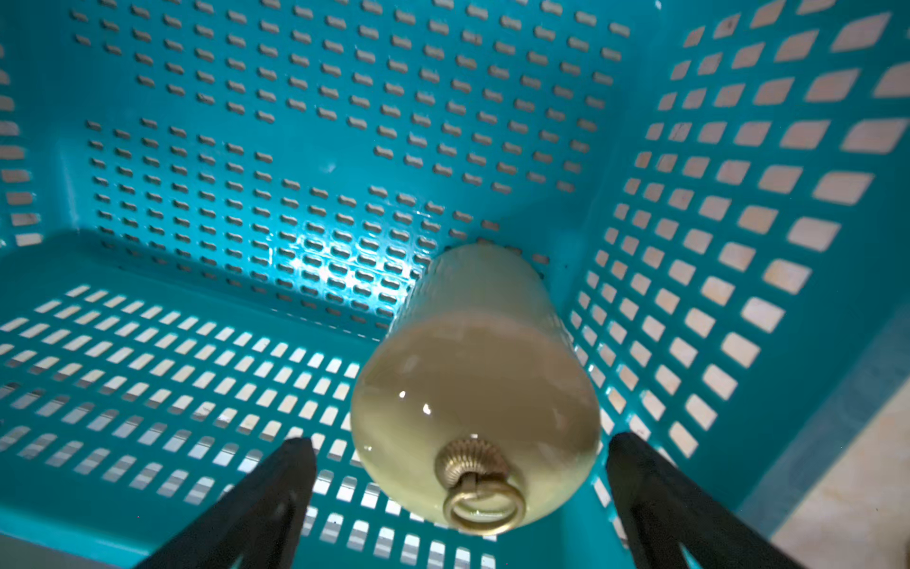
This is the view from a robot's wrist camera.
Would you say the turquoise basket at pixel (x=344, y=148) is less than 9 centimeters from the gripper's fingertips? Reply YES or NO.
NO.

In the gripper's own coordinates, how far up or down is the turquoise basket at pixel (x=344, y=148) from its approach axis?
7.1 centimeters up.

